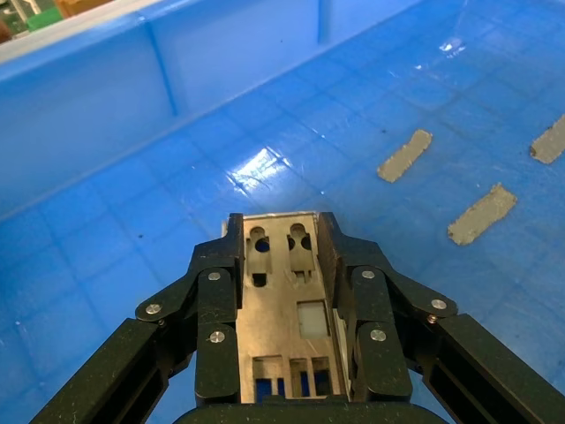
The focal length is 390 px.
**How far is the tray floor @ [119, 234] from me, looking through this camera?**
Looking through the camera, the tray floor @ [119, 234] is about 19.8 cm away.

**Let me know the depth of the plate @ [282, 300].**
The camera is separated from the plate @ [282, 300] by 15.4 cm.

